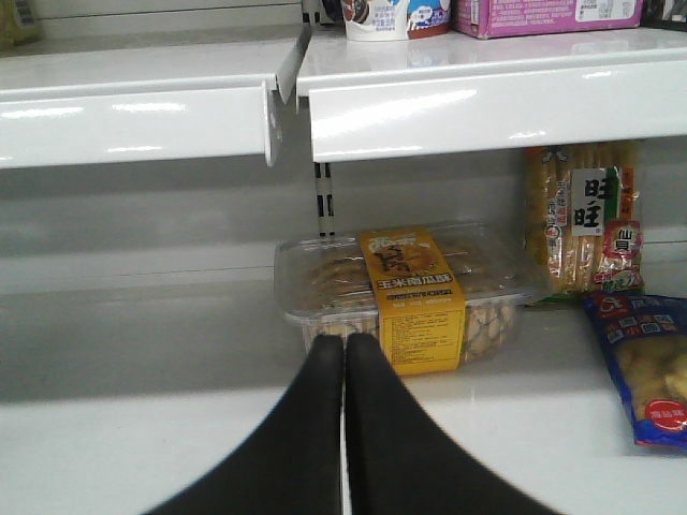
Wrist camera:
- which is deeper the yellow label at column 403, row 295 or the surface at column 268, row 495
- The yellow label at column 403, row 295 sits farther back.
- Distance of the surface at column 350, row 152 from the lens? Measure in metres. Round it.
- The camera is 0.21 metres from the surface at column 350, row 152.
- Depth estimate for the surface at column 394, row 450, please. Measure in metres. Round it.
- 0.07 metres or so.
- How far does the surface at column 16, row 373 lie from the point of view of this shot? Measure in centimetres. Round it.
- About 53 centimetres from the camera.
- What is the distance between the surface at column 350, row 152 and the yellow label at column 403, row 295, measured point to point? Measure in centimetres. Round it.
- About 25 centimetres apart.
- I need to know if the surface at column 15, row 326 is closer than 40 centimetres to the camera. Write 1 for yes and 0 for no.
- 0
